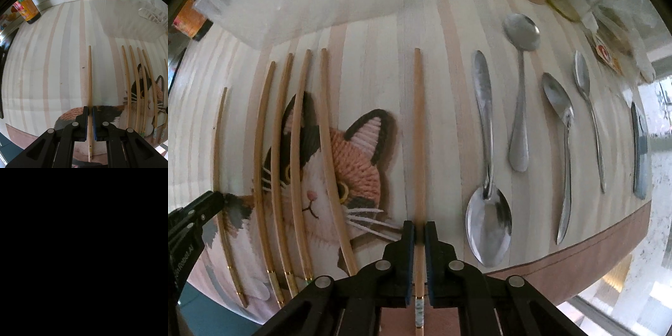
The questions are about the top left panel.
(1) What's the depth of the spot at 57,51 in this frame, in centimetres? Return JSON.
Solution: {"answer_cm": 15.3}
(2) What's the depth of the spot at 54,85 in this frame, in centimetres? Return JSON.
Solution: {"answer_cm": 14.2}
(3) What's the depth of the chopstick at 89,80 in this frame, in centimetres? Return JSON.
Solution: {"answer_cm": 13.5}
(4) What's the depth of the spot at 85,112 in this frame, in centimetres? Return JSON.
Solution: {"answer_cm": 10.1}
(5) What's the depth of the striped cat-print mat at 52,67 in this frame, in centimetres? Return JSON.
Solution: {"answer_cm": 14.8}
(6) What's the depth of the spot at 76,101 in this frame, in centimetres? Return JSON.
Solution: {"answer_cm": 13.4}
